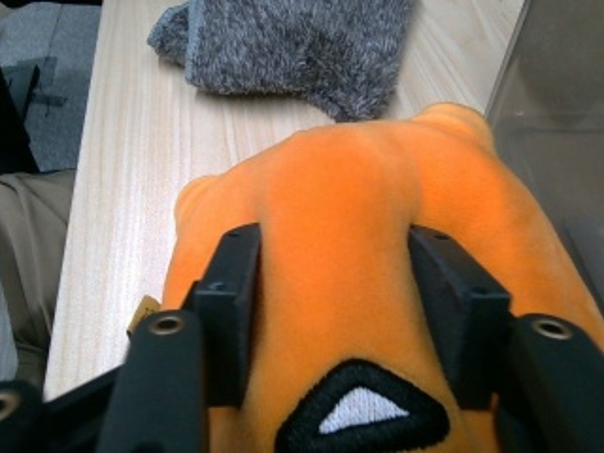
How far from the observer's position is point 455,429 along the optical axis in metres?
0.071

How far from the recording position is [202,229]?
0.119 metres

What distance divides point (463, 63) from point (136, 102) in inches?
7.99

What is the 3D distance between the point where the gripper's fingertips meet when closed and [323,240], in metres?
0.023

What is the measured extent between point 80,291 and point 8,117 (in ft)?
1.141

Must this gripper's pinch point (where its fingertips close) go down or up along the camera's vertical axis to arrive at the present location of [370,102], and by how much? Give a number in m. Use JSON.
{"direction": "up", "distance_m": 0.072}

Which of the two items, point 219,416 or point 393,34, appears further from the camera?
point 393,34

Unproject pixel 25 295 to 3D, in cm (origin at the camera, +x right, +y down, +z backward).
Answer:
(-18.8, 4.7, -27.3)

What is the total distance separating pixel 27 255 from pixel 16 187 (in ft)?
0.210

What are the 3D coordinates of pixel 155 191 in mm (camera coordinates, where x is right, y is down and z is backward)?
(-74, -18, -206)

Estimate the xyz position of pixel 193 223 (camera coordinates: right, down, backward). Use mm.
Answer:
(-34, -1, -126)

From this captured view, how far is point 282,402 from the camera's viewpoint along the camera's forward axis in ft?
0.236

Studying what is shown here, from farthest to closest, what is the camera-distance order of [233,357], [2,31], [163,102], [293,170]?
1. [2,31]
2. [163,102]
3. [293,170]
4. [233,357]

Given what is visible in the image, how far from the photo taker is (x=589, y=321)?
96 mm

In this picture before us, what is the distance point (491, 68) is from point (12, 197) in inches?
13.50

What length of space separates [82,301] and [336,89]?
0.537 feet

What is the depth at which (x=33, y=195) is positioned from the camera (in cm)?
30.4

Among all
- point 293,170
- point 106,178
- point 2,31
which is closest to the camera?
point 293,170

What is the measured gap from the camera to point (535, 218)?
111 millimetres

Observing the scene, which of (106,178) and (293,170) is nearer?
(293,170)

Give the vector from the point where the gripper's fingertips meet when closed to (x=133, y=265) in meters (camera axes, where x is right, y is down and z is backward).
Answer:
(-0.083, 0.011, -0.072)

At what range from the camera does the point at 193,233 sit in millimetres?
121

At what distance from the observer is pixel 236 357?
0.232 feet

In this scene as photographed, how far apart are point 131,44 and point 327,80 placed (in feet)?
0.465

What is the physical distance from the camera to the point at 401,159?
0.124 meters

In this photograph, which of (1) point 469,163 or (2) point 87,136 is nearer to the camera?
(1) point 469,163

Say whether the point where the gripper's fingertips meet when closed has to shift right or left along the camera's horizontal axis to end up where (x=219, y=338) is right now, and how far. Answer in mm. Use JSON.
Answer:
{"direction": "left", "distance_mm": 20}
